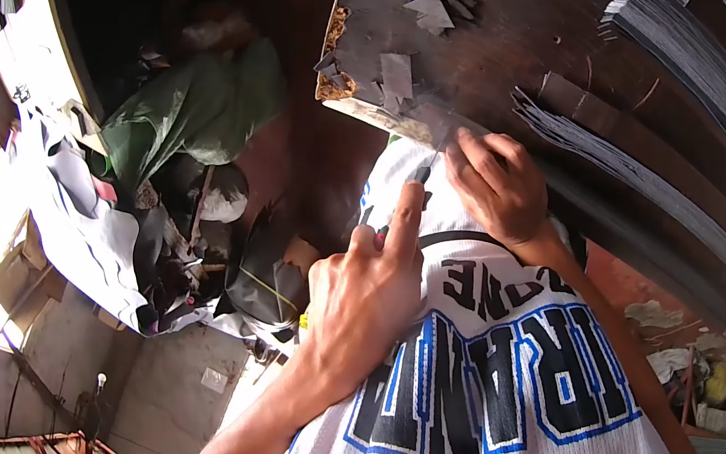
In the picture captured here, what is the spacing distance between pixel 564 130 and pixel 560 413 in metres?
0.232

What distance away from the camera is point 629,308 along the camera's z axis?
172.8 centimetres

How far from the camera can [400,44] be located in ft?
0.938

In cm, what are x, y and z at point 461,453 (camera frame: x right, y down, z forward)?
(5.2, 12.6, 15.4)

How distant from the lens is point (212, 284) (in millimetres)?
2404

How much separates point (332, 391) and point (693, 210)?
39.4 cm

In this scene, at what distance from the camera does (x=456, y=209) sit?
0.366 metres

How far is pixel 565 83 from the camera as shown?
233 millimetres

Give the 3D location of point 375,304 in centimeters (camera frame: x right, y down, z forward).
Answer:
(0.8, 5.0, 21.6)

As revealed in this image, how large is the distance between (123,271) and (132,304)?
0.614 ft

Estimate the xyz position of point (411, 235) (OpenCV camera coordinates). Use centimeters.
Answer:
(3.3, 0.6, 23.3)

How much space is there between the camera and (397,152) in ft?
1.641

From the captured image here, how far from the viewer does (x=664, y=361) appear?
179.7 cm

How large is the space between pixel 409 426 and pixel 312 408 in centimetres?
9.7

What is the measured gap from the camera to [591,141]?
249mm

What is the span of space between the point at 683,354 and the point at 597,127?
2823 mm

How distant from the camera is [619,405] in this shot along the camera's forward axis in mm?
135
